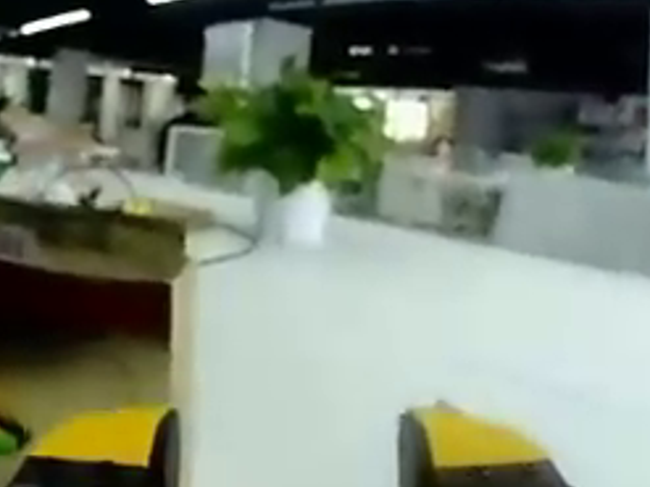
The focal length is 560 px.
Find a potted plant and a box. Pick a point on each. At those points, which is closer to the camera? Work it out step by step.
Potted plant: pixel (298, 132), depth ≈ 96.5 cm
Box: pixel (59, 306), depth ≈ 20.9 cm
Comparison: 20.9 < 96.5
Answer: box
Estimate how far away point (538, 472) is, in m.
0.07
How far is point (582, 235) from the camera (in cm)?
106.5
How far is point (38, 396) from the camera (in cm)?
21.5
